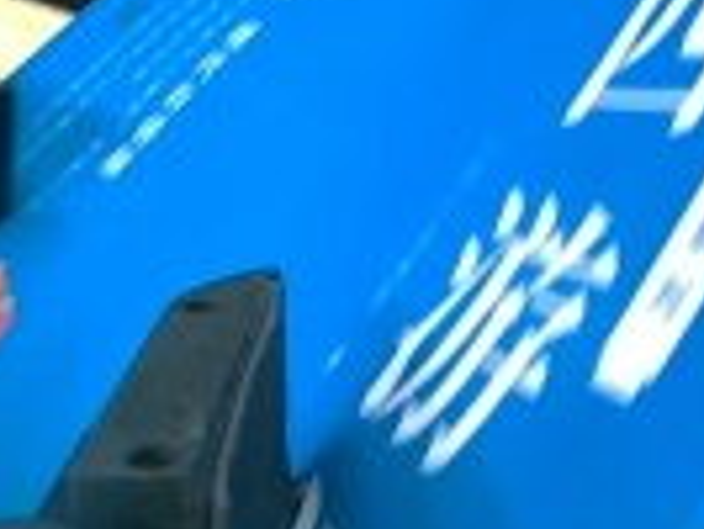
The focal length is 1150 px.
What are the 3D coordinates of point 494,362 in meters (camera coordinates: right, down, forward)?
(0.012, 0.008, 0.098)

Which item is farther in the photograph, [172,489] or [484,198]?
[484,198]

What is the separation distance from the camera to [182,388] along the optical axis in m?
0.077

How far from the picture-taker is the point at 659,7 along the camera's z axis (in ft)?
0.372

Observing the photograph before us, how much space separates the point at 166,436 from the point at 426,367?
0.101 ft

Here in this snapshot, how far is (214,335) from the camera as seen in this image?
8.5cm

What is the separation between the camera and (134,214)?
158 millimetres

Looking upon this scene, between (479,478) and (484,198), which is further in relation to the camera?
(484,198)

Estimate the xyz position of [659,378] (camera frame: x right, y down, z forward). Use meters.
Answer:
(0.023, 0.008, 0.083)

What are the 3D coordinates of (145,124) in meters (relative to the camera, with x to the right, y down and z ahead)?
(-0.030, -0.021, 0.172)

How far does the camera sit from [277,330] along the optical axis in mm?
90

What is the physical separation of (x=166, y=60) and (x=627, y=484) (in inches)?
4.84

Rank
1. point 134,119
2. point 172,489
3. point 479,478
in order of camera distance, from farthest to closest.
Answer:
point 134,119 > point 479,478 > point 172,489

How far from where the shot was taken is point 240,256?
0.458ft

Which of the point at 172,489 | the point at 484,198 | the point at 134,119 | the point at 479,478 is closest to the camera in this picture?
the point at 172,489

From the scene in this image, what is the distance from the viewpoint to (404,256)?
11.8 centimetres

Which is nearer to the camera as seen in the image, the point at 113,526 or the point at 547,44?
the point at 113,526

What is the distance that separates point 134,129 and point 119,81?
0.015 m

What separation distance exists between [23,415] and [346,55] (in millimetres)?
64

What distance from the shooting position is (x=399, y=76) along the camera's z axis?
147 millimetres

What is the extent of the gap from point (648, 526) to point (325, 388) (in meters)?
0.035

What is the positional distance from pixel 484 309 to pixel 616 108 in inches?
0.92

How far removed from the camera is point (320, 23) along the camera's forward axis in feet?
0.549
